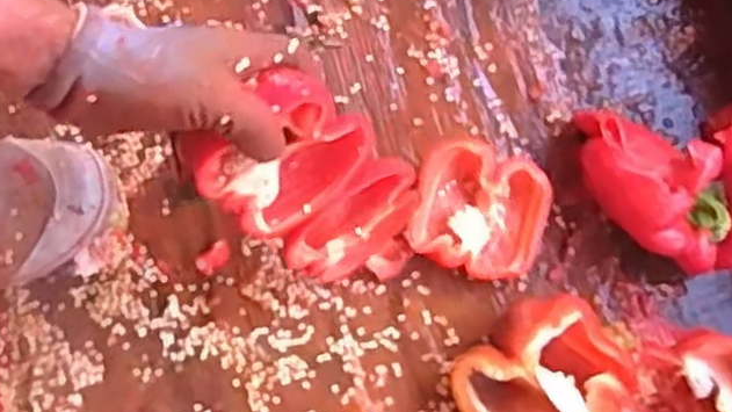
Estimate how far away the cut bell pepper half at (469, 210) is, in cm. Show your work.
Opposite edges: (487, 142), (452, 271)
Actual span ≈ 8.5 cm
Apparent span = √((487 − 452)² + (271 − 142)²) = 134 px
Focal length ≈ 890 px
Distance = focal length × actual span ÷ apparent span = 890 × 8.5 ÷ 134 = 56.5 cm
